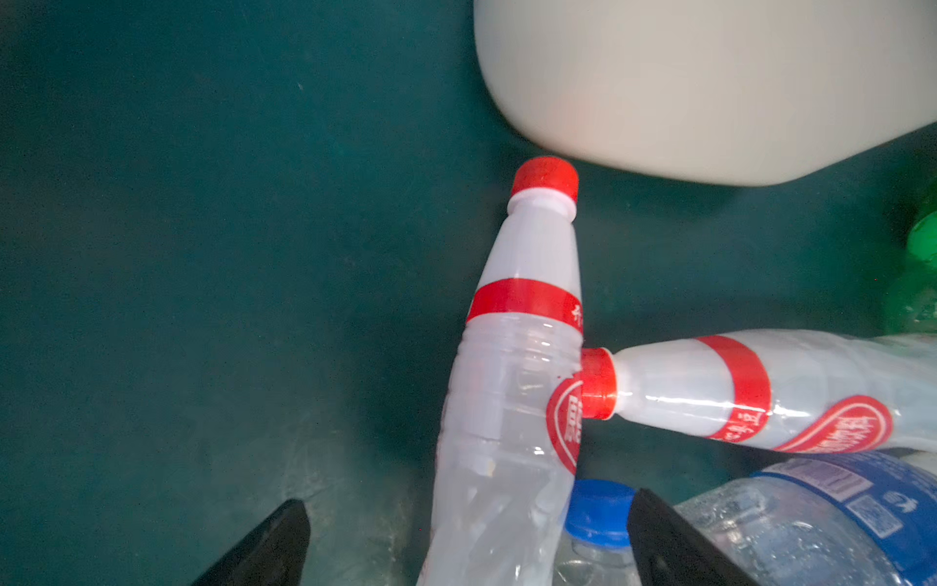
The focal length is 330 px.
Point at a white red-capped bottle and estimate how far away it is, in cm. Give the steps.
Pixel: (512, 418)
Endpoints: (452, 366), (580, 385)
Apparent size = sqrt((580 - 452)**2 + (385 - 366)**2) = 129 px
Real size ~ 4.8 cm
Depth = focal length * real size / apparent size = 330 * 4.8 / 129 = 12.3 cm
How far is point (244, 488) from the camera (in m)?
0.14
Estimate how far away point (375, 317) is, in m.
0.16
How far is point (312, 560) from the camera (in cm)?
14.6
